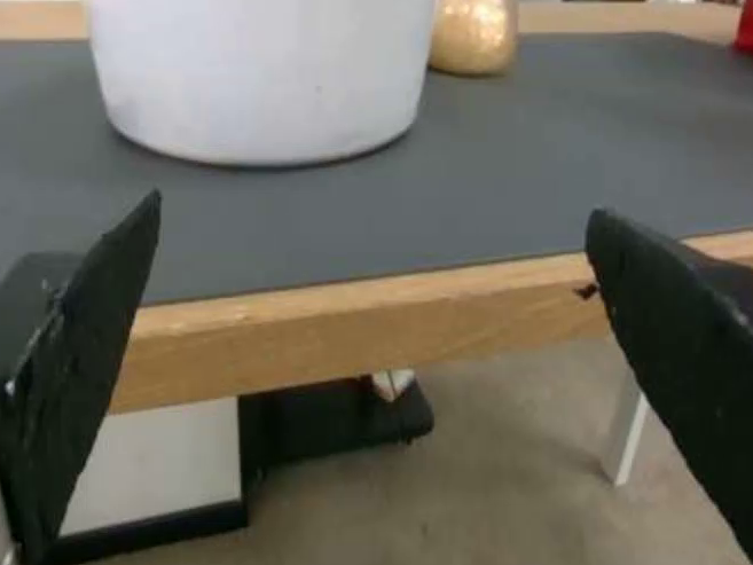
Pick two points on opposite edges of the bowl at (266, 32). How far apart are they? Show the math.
True size ~ 18.4 cm
Edge pixels: (87, 25), (430, 40)
Size in the image = sqrt((430 - 87)**2 + (40 - 25)**2) = 343 px
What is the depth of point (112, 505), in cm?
104.9
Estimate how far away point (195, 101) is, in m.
0.27
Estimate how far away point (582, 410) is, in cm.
138.4
